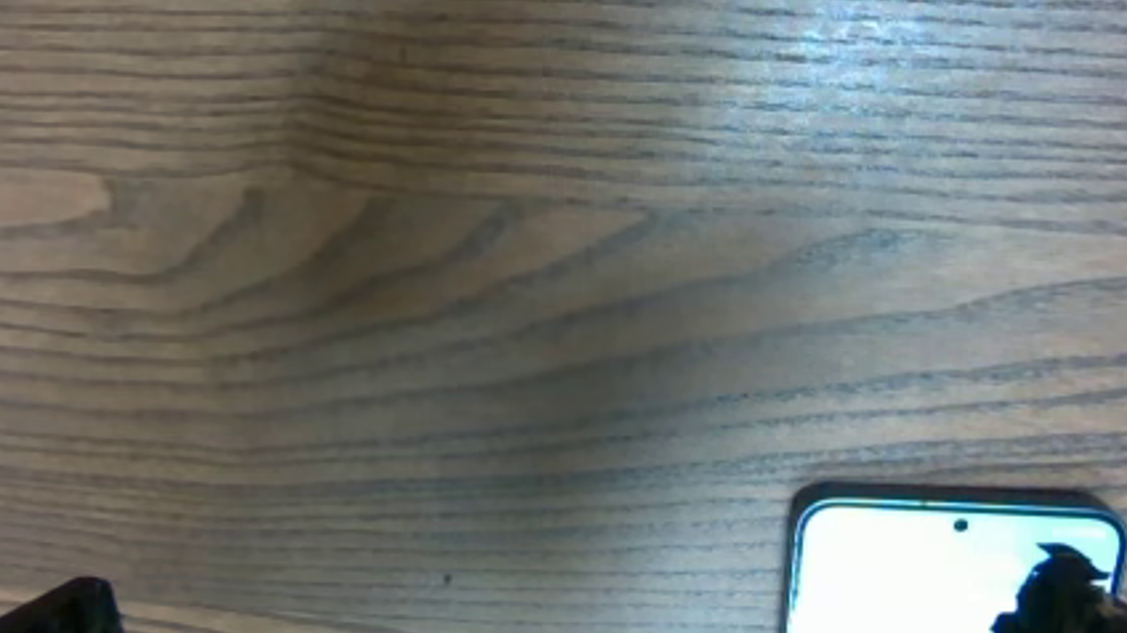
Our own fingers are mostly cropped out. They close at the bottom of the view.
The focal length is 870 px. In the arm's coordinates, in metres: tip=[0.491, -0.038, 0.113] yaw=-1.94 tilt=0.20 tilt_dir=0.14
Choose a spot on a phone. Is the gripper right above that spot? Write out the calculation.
Phone: pixel (918, 557)
Going straight down, the gripper lands at: (590, 327)
Offset right in the picture ≈ 0.083 m
Offset up in the picture ≈ -0.054 m
Picture right, in the arm's axes = (cos(yaw), sin(yaw)) = (cos(-1.94), sin(-1.94)) = (-0.361, -0.933)
Picture up, in the arm's axes = (-sin(yaw), cos(yaw)) = (0.933, -0.361)
Move = offset right · picture right + offset up · picture up = 0.083 · (-0.361, -0.933) + (-0.054) · (0.933, -0.361) = (-0.080, -0.058) m
New position = tip + move = (0.491, -0.038) + (-0.080, -0.058) = (0.411, -0.096) m
Length of the move = √((-0.080)² + (-0.058)²) = 0.099 m
Lined up (within 0.02 m)? 0.099 ≥ 0.02, so no
